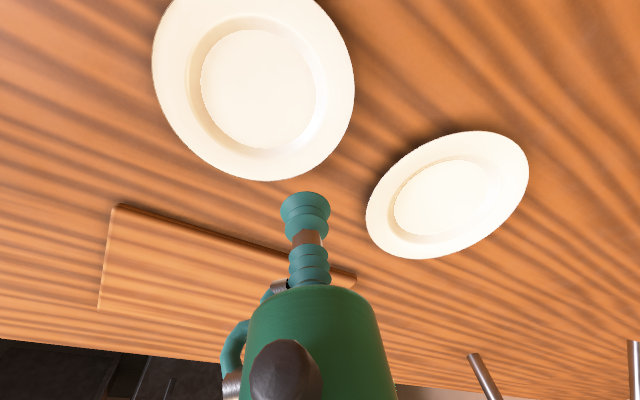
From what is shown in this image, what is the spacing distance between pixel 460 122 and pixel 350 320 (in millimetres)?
364

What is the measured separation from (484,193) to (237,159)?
39.7 cm

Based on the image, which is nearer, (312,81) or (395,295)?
(312,81)

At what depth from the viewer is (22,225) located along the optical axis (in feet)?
1.255

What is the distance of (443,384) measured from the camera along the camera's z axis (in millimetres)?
1062

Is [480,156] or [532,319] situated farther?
[532,319]

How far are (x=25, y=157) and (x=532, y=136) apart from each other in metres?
0.690

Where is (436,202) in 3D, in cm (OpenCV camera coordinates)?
(19.7, 0.4, 42.4)

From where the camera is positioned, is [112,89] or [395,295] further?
[395,295]

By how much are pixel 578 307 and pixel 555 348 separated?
12.58 inches

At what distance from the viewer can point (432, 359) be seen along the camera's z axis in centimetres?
87.5

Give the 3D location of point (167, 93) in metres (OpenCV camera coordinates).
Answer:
(-0.167, -0.117, 0.275)

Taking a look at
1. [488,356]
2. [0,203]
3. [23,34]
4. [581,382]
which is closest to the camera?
[23,34]

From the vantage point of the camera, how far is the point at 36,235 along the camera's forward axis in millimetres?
396

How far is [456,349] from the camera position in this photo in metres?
0.840

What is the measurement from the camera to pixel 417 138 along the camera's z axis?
0.354 m

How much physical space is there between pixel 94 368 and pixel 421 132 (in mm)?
3216

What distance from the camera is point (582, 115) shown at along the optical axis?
14.00 inches

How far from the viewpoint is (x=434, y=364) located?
0.907m

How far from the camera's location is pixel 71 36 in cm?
25.1

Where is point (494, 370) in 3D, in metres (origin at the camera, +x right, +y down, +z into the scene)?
(0.702, 0.686, 1.010)

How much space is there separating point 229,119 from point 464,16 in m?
0.288

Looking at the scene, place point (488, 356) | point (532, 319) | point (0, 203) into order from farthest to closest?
point (488, 356)
point (532, 319)
point (0, 203)
